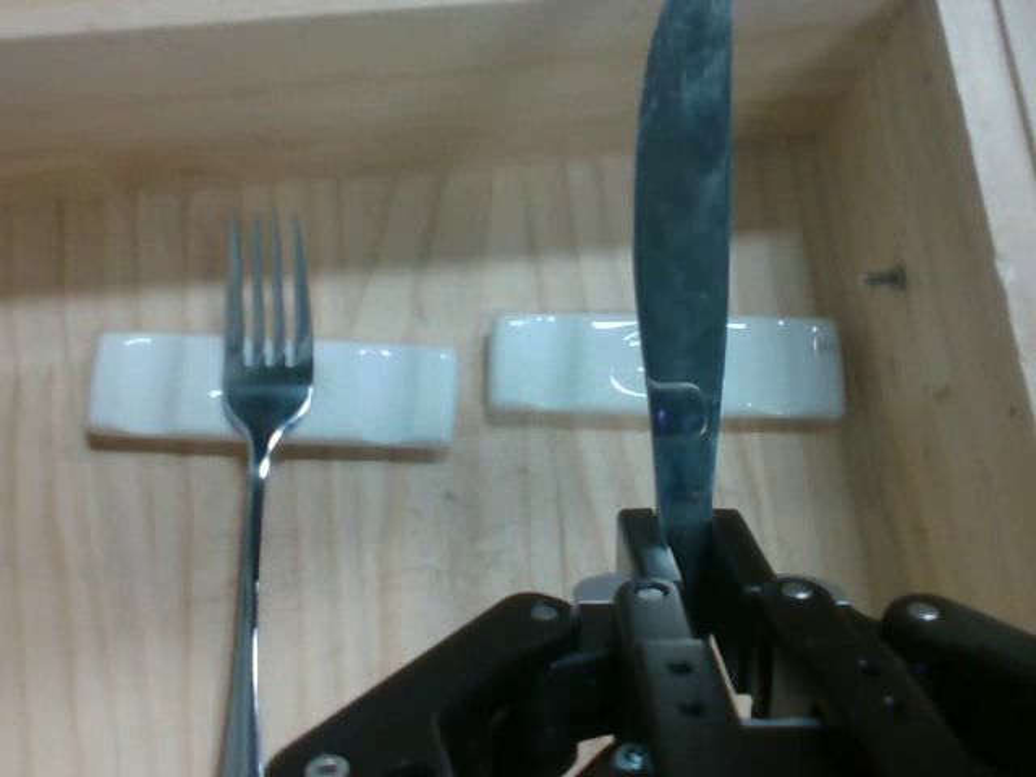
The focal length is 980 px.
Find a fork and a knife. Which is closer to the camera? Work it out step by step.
Fork: at (267, 379), depth ≈ 31.7 cm
Knife: at (682, 190), depth ≈ 16.2 cm
Compare the depths: 16.2 < 31.7
Closer to the camera: knife
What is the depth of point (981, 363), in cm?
26.0
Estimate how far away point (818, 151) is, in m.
0.35
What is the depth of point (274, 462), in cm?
32.2
